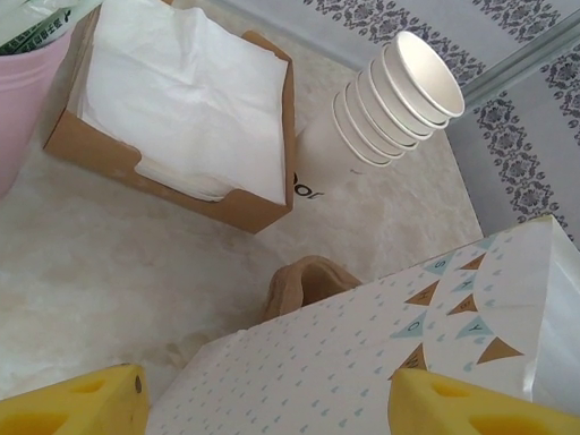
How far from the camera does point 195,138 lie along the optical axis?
1.244 ft

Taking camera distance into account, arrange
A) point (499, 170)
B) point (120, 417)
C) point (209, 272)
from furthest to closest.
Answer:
point (499, 170) > point (209, 272) > point (120, 417)

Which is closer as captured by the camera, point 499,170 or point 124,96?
point 124,96

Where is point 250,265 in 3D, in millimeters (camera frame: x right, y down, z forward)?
(-38, 46, 425)

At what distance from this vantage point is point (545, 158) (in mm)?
797

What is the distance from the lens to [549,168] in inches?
31.01

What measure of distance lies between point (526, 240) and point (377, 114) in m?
0.238

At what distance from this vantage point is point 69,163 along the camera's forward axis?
34.6 cm

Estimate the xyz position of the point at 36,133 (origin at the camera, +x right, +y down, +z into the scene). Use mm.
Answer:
(-198, -66, 338)

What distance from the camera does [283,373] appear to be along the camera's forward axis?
8.13 inches

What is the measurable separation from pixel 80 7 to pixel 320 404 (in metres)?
0.193

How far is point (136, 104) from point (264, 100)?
0.521 ft

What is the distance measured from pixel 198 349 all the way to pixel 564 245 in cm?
26.5

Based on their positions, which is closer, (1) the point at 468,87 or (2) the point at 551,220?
(2) the point at 551,220

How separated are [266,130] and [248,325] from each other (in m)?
0.192

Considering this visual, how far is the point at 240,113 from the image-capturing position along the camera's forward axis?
438 millimetres

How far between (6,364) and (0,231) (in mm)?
89

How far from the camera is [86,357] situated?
296 millimetres

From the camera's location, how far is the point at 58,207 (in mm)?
326

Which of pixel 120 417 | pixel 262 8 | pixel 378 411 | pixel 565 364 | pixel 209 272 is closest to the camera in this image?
pixel 120 417

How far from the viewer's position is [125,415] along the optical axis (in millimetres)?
79

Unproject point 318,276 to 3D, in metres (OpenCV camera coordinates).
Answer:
(0.024, 0.051, 0.384)
